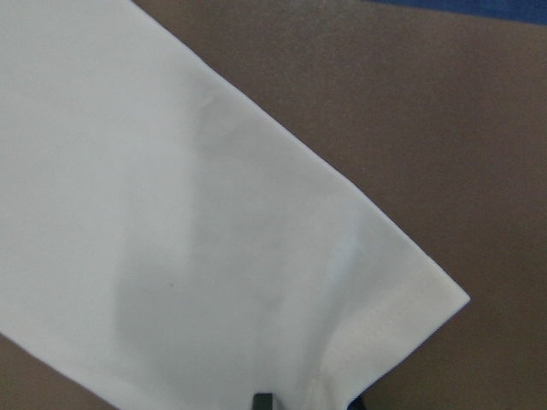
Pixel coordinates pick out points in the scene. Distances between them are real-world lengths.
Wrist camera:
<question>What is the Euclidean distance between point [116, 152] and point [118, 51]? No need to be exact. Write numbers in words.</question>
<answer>four centimetres</answer>
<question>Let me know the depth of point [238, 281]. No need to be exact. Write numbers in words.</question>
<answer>fifteen centimetres</answer>
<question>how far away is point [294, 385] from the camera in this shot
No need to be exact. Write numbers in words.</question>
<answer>fifteen centimetres</answer>
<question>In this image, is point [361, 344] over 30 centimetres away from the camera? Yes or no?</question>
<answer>no</answer>
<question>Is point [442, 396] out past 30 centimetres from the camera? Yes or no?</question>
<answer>no</answer>
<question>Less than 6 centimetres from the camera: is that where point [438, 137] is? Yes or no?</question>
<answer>no</answer>
